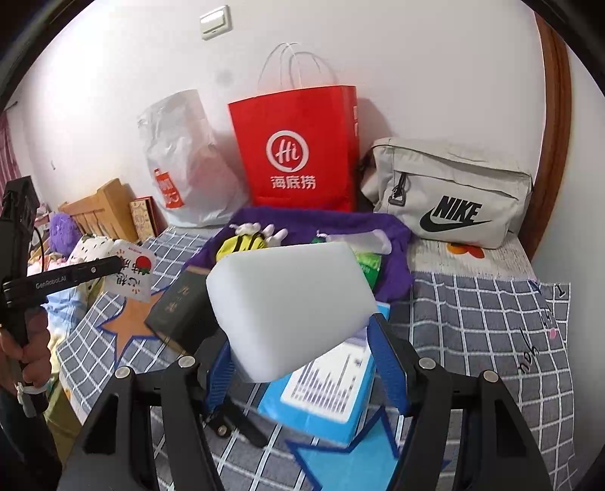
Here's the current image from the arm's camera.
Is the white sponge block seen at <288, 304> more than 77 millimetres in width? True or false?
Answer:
False.
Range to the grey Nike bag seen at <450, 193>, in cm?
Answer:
34
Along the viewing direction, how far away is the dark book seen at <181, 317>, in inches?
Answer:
10
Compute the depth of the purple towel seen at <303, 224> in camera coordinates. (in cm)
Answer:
47
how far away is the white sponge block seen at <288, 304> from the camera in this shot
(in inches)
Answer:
4
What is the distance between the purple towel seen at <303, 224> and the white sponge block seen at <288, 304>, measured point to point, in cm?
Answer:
38
